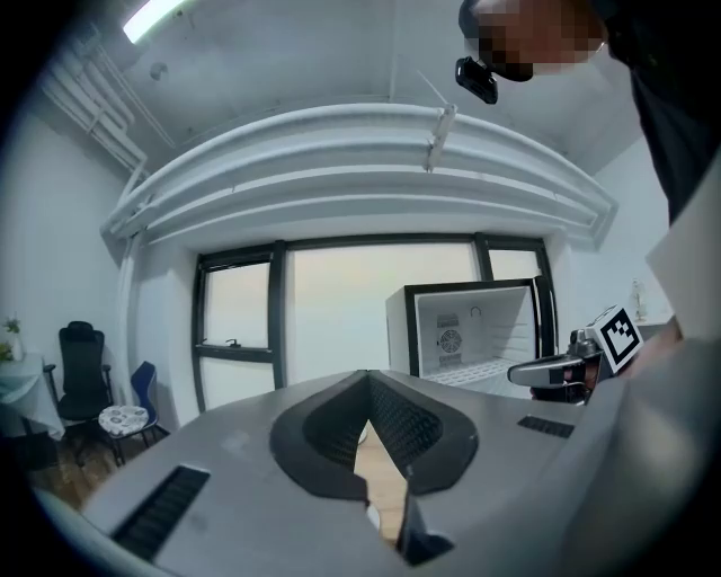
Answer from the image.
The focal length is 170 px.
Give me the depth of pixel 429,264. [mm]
1291 mm.

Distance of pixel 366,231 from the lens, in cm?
It's about 124.0 cm away.

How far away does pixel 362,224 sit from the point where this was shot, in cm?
I'd say 114.0 cm.

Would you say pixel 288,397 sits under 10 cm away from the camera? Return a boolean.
True

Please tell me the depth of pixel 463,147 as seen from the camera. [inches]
Looks like 27.9 in.

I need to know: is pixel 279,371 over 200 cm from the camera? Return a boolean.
False

